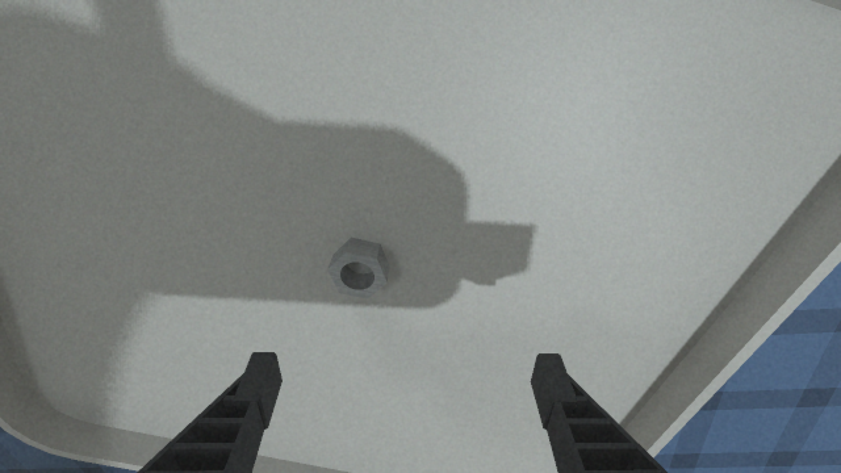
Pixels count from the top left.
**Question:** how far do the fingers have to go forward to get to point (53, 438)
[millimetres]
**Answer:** Estimated 40mm.

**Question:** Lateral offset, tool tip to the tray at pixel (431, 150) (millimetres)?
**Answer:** It comes to 8mm right.

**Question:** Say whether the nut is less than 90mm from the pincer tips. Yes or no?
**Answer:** Yes.

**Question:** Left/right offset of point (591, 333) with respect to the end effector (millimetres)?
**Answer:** 76mm right to line up with point (591, 333).

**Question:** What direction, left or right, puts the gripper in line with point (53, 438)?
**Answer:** left

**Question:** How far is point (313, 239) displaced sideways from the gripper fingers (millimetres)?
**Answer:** 36mm left, roughly.

